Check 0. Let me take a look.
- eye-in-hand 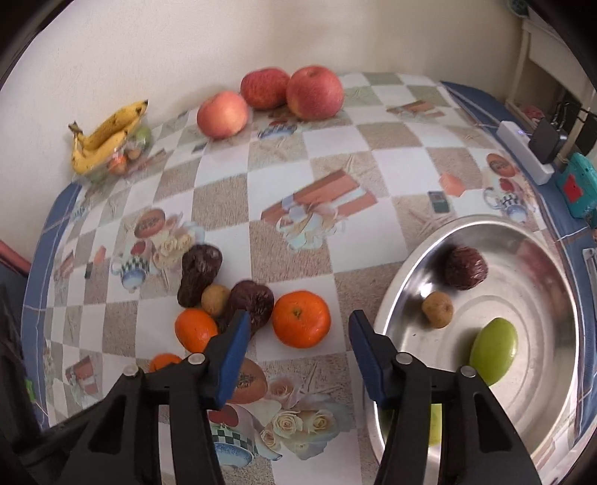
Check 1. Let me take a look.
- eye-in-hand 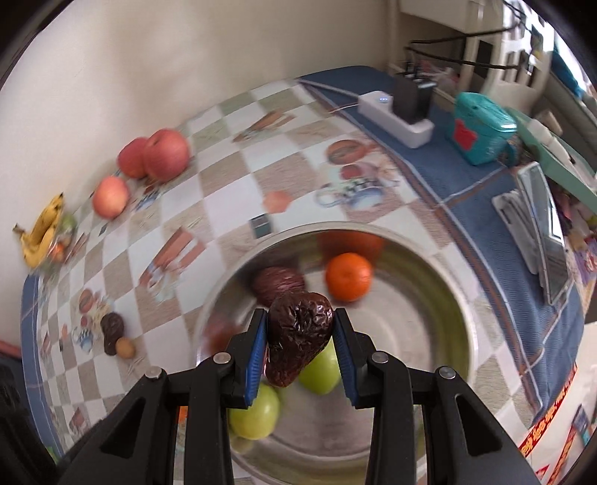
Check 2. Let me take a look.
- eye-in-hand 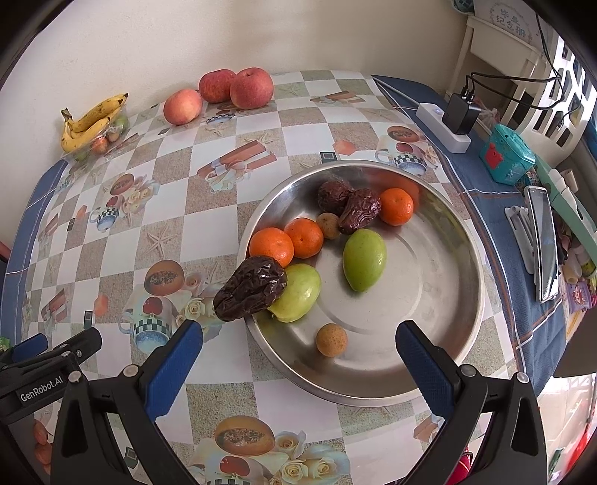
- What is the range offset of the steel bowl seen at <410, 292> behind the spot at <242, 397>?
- 1.4 in.
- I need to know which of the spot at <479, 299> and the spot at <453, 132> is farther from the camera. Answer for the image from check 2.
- The spot at <453, 132>.
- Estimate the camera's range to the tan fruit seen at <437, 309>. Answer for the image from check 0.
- 5.2 in.
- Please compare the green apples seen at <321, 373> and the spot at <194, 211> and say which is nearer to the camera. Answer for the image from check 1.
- The green apples seen at <321, 373>.
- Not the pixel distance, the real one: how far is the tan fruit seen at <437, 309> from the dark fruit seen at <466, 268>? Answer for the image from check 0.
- 1.5 in.
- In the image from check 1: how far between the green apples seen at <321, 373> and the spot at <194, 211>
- 8.8 in.
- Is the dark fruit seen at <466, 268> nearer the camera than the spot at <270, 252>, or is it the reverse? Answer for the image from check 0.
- The dark fruit seen at <466, 268>.
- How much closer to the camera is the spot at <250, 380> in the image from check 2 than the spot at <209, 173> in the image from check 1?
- 4.1 in.
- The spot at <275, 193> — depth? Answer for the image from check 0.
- 8.4 in.
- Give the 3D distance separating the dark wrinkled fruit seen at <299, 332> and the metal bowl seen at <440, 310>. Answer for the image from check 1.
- 5.3 in.
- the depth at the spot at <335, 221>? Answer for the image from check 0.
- 7.6 in.
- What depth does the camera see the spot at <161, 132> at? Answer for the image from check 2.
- 12.7 in.
